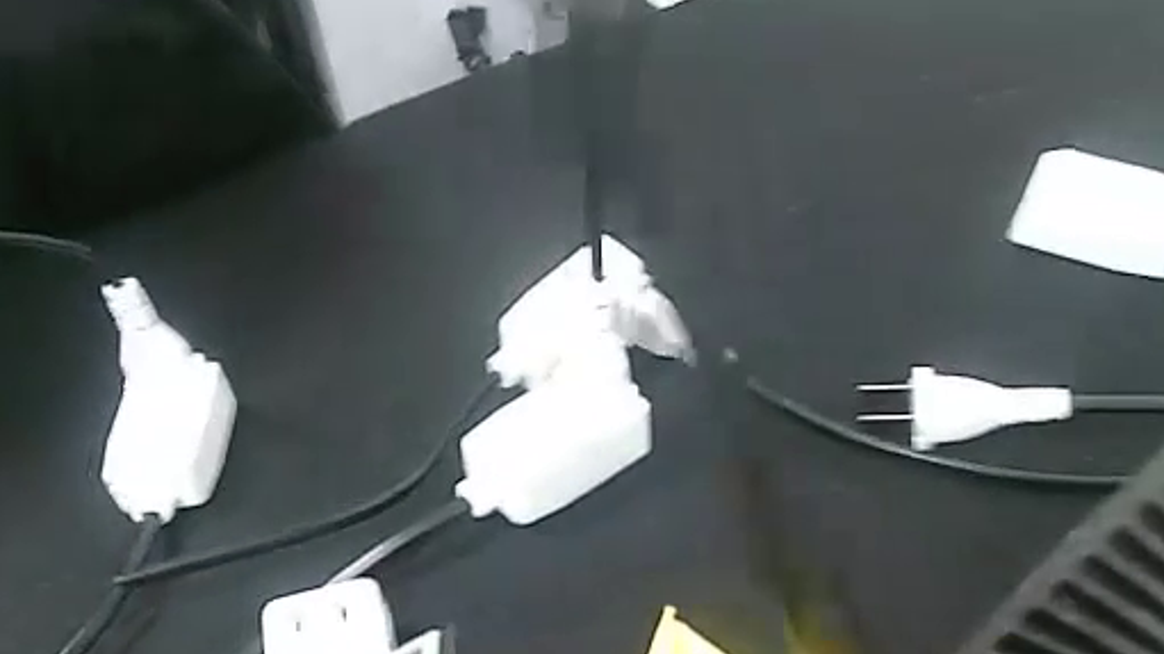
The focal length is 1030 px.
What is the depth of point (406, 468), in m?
0.310
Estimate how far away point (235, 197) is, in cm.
42.3
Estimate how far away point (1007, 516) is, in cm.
26.9
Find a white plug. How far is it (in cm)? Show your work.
Location: (1099, 210)
Endpoints: (1108, 267), (1133, 167)
Size in the image = √((1133 − 1108)² + (267 − 167)²) = 103 px
Real size ≈ 3.3 cm
Depth = focal length × real size / size in the image = 1030 × 3.3 / 103 = 33.0 cm
